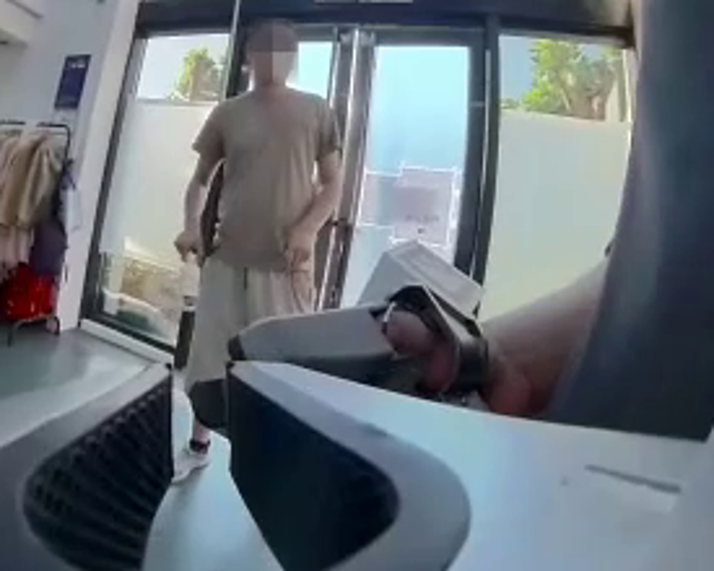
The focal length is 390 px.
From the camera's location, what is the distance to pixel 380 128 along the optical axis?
235.3cm

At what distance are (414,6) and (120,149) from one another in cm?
235.5

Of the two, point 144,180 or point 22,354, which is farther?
point 144,180

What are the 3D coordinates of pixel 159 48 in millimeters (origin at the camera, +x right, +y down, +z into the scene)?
(-1430, -1825, 2386)

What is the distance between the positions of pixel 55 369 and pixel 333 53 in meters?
2.66

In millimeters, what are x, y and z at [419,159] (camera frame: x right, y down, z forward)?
(395, -723, 2363)

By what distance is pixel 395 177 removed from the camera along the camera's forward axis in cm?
238.3

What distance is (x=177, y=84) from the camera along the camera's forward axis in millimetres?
2406

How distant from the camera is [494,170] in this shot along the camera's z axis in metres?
2.29

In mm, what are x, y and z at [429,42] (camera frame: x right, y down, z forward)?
(550, -1453, 2265)

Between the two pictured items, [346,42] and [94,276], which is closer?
[346,42]

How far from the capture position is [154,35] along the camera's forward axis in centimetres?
236.2

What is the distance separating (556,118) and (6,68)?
4313 mm

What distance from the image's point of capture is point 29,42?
2.09m

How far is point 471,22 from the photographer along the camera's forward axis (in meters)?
2.20

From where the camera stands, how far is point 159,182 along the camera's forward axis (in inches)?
98.07

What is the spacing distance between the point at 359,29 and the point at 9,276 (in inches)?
116.21

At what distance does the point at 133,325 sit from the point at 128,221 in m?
0.80

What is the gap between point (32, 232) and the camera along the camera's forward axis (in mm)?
1980

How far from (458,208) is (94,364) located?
7.909 ft
